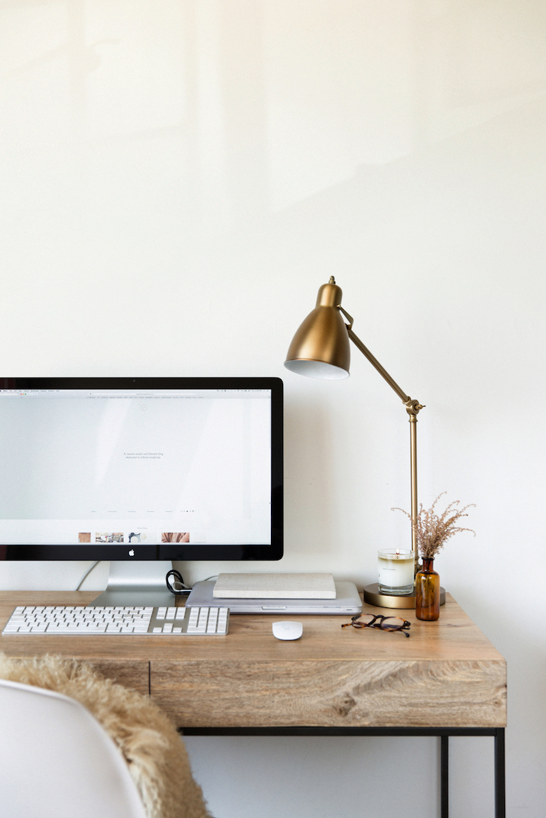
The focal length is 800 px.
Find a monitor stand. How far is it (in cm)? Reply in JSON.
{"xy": [136, 585], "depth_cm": 175.7}
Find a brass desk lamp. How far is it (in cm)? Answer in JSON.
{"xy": [333, 364], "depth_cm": 154.0}
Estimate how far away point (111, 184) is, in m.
1.903
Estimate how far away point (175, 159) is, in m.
1.899
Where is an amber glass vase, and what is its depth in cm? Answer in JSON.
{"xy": [427, 592], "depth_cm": 154.8}
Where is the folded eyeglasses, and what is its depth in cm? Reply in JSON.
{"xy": [380, 622], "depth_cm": 151.2}
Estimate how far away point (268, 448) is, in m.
1.687
